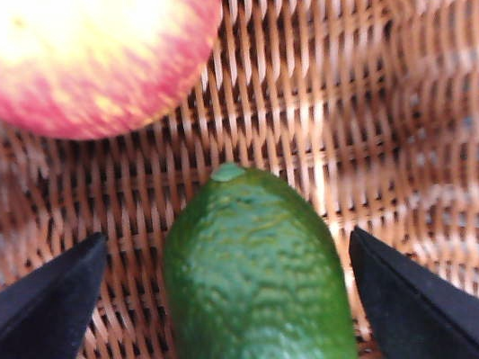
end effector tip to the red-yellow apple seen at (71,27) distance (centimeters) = 7.5
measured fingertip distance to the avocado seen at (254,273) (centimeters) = 2.5
